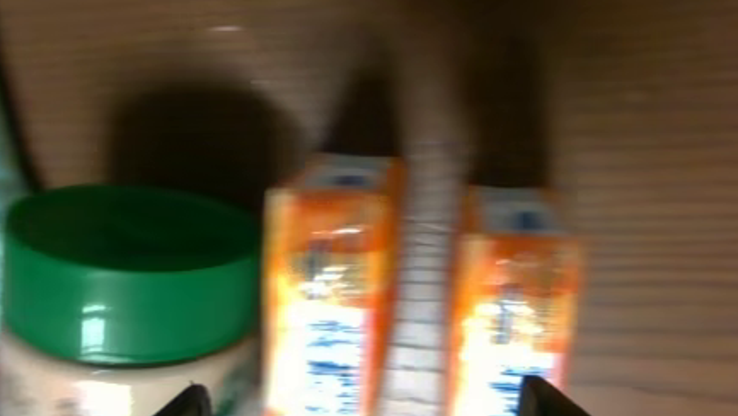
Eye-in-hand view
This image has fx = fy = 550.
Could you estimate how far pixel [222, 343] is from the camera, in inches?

5.3

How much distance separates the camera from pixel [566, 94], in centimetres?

15.7

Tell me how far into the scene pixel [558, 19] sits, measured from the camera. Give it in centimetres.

15.2

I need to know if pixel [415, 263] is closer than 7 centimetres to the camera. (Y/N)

N.

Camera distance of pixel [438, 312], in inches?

7.0

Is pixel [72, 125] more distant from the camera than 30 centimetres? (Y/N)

N.

